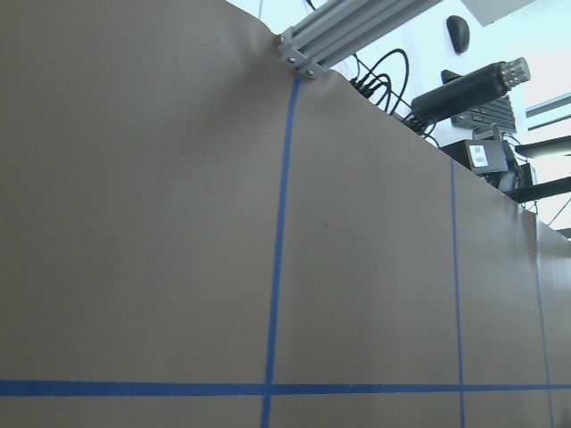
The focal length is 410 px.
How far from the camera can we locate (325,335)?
46.7 cm

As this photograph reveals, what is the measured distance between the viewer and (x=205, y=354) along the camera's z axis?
364 millimetres

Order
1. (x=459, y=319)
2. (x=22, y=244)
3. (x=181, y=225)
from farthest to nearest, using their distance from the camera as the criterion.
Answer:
1. (x=459, y=319)
2. (x=181, y=225)
3. (x=22, y=244)

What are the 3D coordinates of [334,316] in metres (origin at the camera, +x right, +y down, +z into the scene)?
(0.057, 0.118, 0.483)

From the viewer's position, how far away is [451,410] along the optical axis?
614mm

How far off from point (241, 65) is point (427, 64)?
2.377ft

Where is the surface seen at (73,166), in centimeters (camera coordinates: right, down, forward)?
(-16.3, -3.8, 31.9)

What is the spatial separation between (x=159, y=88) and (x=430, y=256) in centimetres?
47.6

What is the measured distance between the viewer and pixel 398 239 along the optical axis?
0.60 meters

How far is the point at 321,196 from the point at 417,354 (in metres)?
0.27

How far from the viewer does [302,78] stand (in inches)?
20.50

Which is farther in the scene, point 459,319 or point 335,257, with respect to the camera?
point 459,319

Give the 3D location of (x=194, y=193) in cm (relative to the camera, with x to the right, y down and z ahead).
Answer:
(-8.5, -2.0, 38.7)

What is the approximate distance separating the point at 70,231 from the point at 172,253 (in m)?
0.08

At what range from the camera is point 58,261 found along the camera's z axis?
0.984 ft

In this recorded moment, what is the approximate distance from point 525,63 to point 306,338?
0.69 metres

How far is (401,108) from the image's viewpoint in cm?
88.9

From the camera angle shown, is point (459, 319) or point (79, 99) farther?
point (459, 319)

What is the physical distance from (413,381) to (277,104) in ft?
1.34

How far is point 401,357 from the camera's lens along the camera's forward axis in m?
0.56

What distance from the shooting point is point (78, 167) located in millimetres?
322

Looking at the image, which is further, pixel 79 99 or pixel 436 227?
pixel 436 227

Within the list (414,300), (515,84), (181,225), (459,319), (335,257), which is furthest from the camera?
(515,84)
